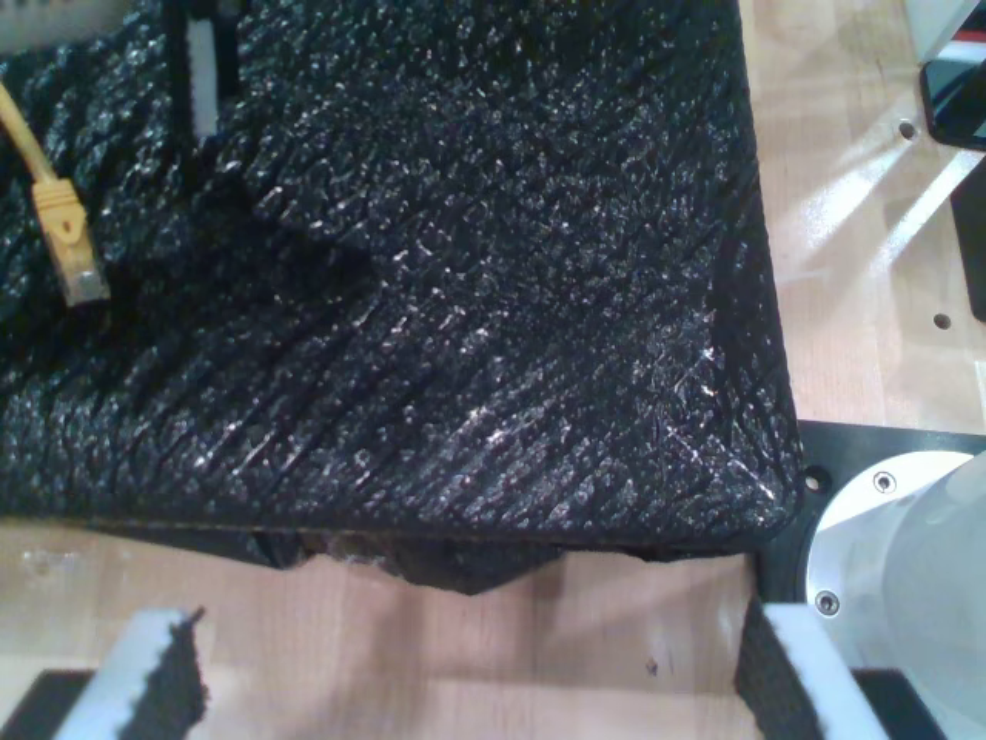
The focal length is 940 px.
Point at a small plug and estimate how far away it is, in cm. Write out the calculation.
Position in the image: (59, 208)
Edges: (51, 181), (88, 300)
Span in pixels = √((88 - 51)² + (300 - 181)²) = 125 px
True span ≈ 3.4 cm
Depth = focal length × true span / span in pixels = 940 × 3.4 / 125 = 25.6 cm
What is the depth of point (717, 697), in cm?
33.2
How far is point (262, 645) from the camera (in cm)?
32.5
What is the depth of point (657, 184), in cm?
30.6
